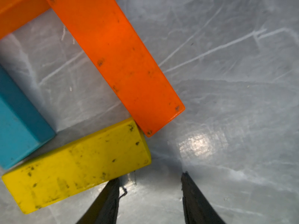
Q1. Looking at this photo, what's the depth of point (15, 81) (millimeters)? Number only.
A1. 85

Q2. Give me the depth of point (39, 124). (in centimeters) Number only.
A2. 8.5

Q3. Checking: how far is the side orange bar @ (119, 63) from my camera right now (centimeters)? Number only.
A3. 7.3

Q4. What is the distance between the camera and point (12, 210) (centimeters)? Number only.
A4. 10.3

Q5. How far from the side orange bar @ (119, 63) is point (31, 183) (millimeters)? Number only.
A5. 92

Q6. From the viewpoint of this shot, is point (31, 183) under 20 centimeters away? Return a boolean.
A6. true

